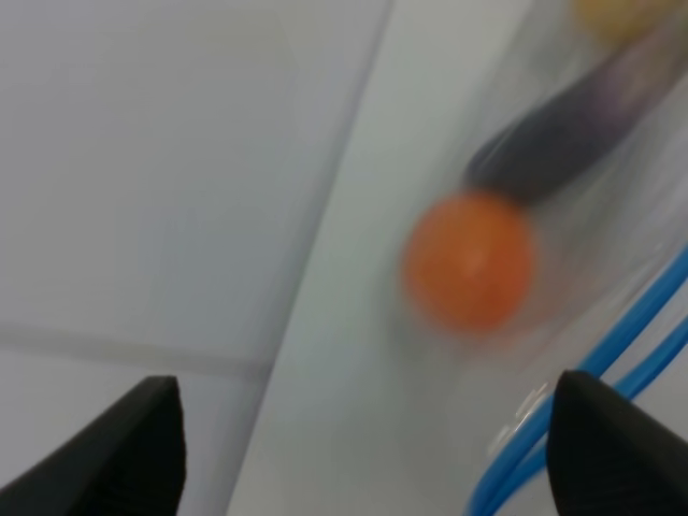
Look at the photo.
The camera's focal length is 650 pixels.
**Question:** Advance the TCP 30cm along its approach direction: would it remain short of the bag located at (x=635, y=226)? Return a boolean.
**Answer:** False

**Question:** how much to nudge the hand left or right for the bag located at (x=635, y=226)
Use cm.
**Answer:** 15.7 right

